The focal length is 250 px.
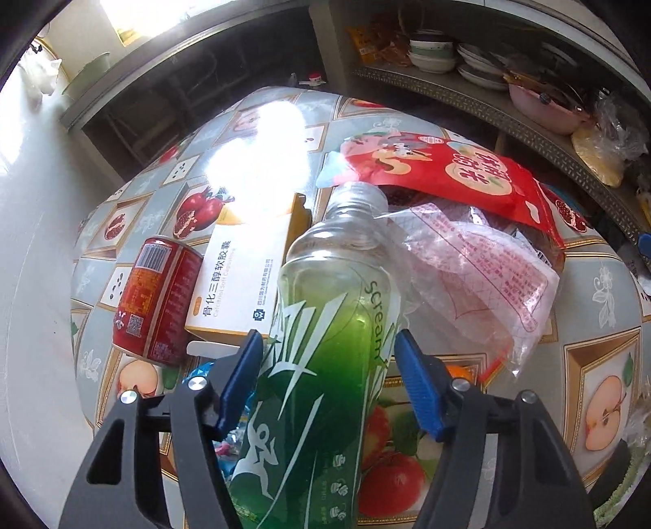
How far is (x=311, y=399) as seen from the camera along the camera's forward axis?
0.274ft

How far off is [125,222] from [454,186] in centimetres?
43.2

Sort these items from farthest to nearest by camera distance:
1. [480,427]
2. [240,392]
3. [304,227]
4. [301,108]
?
[301,108], [304,227], [240,392], [480,427]

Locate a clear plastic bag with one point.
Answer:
(480, 277)

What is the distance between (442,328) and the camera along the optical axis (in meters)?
0.147

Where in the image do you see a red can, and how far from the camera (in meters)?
[159, 301], 0.140 meters

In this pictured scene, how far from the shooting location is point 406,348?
0.324ft

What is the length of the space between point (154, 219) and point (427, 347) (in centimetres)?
34.4

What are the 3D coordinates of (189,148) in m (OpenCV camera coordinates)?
(-0.241, -0.222, 0.358)

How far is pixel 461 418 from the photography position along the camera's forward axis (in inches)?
2.24

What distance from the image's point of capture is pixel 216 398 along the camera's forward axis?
6.9cm

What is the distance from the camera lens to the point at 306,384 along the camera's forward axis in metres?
0.086

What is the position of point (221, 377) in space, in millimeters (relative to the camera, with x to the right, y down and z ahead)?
(-37, 37, 79)

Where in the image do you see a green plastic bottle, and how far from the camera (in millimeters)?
(325,325), 95 millimeters

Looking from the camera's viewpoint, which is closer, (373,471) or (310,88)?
(373,471)

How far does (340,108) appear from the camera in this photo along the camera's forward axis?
29.8 centimetres

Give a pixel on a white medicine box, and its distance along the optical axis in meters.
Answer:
(248,277), 0.159 meters

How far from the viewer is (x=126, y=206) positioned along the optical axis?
32.2 cm

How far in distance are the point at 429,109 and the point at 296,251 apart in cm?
118.3

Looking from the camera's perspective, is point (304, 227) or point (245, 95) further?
point (245, 95)

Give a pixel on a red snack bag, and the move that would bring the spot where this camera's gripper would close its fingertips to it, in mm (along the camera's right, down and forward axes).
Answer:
[467, 179], offset (98, -99, 12)

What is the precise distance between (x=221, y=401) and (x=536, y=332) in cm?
13.8
